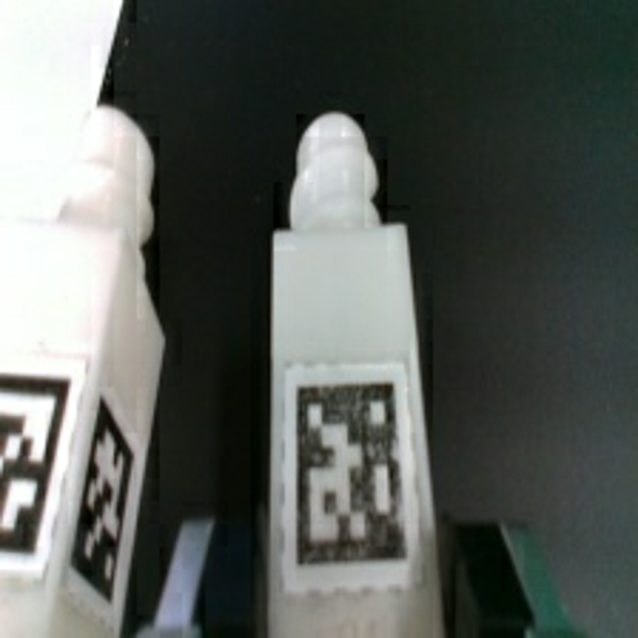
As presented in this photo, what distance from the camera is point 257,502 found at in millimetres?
112

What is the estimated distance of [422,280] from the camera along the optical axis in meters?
0.132

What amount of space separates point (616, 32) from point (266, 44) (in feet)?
0.419

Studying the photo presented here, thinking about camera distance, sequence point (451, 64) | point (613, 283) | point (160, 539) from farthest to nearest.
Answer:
point (451, 64), point (613, 283), point (160, 539)

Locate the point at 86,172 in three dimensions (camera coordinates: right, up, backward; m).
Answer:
(-0.058, 0.020, -0.111)

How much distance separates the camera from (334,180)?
100 mm

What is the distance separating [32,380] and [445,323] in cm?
10.0

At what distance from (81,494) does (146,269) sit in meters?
0.054

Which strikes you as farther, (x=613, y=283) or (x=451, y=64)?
(x=451, y=64)

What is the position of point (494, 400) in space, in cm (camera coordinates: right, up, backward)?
(4.6, -1.3, -12.1)

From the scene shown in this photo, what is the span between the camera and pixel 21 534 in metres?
0.079

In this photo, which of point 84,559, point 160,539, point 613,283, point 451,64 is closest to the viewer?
point 84,559

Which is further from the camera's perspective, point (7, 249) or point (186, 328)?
point (186, 328)

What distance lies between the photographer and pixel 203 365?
0.402 ft

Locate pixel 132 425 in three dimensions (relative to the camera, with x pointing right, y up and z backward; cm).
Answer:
(-4.4, -1.5, -10.4)

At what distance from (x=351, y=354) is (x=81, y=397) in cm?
5.2

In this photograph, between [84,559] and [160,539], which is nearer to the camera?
[84,559]

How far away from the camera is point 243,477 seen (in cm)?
11.4

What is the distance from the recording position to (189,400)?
12.0 centimetres

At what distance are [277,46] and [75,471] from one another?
0.107 m

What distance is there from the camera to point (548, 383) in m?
0.123

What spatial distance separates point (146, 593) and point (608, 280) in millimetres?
135

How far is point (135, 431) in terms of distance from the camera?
105 mm
